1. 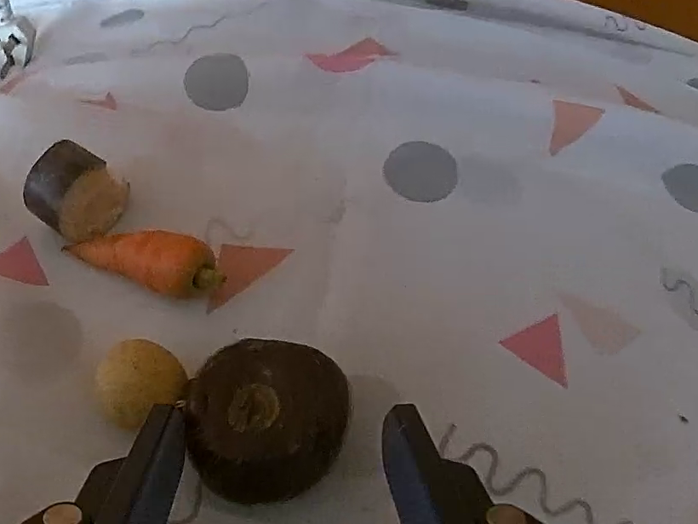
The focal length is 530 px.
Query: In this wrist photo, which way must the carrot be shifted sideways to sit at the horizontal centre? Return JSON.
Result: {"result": "right"}
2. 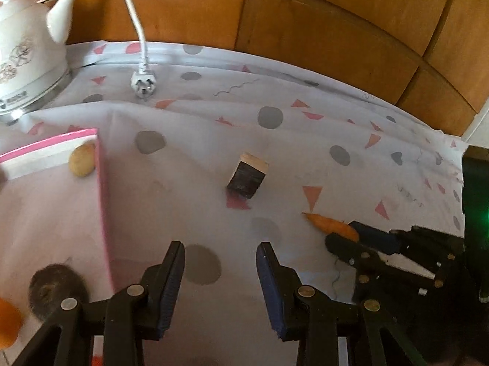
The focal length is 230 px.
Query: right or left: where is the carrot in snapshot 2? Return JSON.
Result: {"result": "right"}
